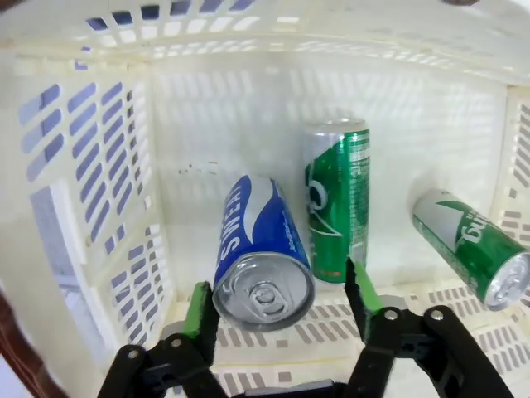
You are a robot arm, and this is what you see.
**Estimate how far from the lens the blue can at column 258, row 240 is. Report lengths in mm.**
148mm.

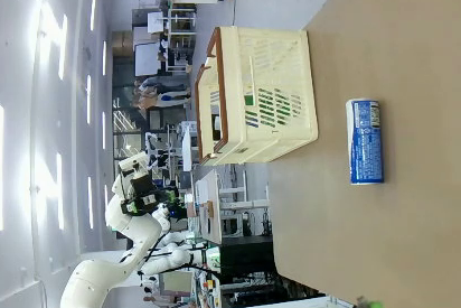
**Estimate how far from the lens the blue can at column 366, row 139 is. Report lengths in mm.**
594mm.

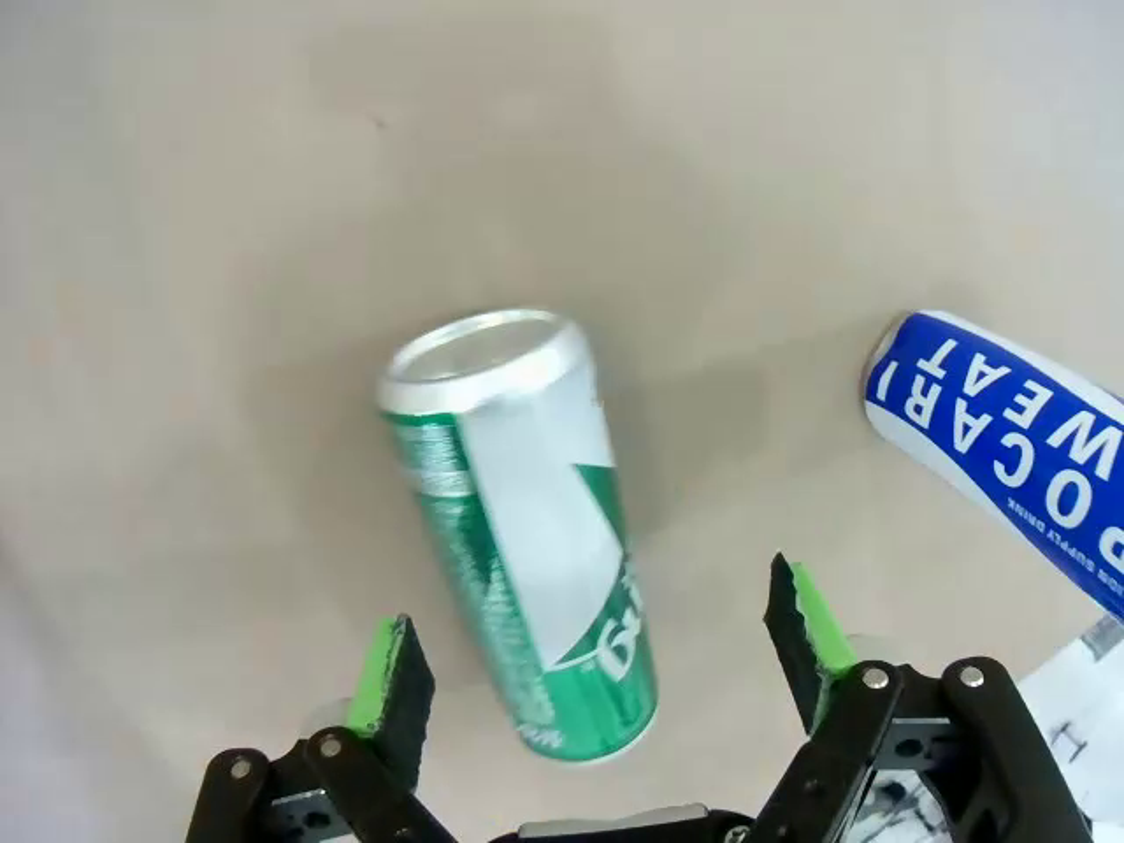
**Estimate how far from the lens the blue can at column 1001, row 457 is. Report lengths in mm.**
143mm.

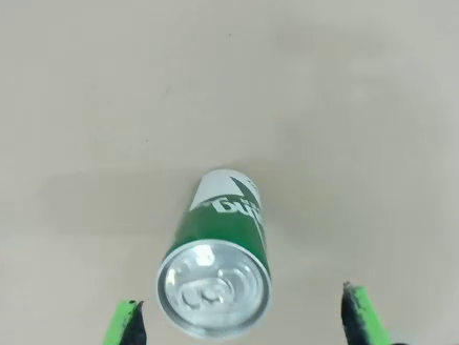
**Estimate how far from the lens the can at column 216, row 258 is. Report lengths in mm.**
160mm.

